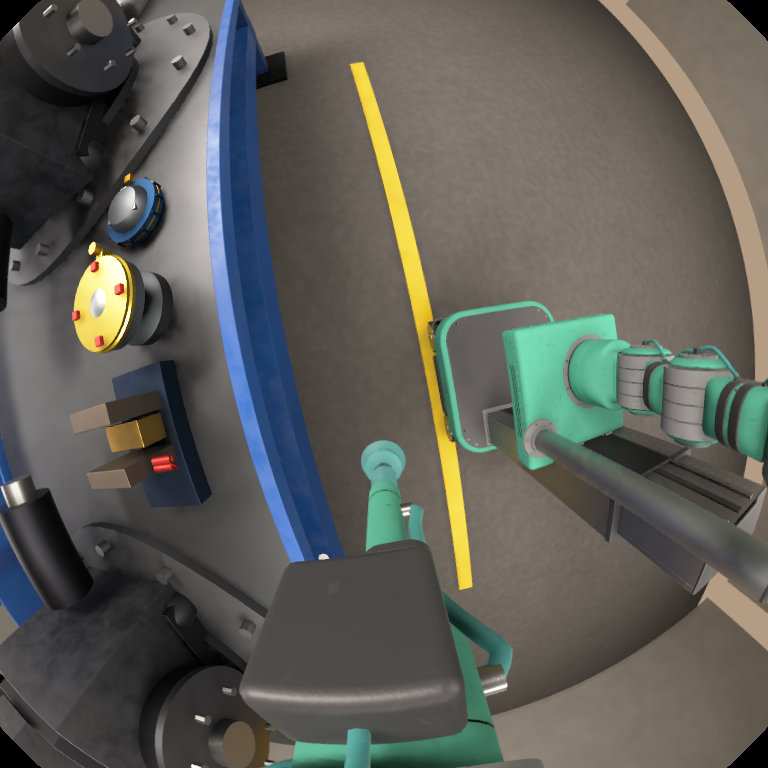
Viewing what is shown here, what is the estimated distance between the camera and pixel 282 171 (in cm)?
123.7

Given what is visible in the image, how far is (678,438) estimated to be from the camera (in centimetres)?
26.0

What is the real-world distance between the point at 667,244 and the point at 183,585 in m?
2.853

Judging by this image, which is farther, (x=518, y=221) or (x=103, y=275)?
(x=518, y=221)

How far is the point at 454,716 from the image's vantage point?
2.4 centimetres

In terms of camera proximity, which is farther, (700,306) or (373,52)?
(700,306)

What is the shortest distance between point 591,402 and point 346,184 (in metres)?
1.355

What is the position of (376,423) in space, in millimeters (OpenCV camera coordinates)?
(-34, 178, 1393)

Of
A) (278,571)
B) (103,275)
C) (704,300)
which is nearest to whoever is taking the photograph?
(103,275)

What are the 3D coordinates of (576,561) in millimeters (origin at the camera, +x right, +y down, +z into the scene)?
(1264, 1165, 1530)

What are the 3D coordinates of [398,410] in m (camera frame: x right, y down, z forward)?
(0.065, 0.119, 1.387)

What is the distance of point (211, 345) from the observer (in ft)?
1.651

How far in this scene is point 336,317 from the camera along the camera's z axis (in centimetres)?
133.4

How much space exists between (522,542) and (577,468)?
1.375 m

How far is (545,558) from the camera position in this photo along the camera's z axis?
151.5 centimetres

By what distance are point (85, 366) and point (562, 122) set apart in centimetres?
248.9

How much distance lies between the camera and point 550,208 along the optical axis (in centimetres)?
127.2

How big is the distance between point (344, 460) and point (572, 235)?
1638 mm

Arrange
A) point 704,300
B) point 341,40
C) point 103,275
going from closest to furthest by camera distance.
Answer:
point 103,275
point 341,40
point 704,300

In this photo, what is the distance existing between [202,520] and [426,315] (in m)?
1.138

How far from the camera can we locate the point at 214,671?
44.1 cm

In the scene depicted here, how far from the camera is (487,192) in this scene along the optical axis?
1264 millimetres

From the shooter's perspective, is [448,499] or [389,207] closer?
[389,207]
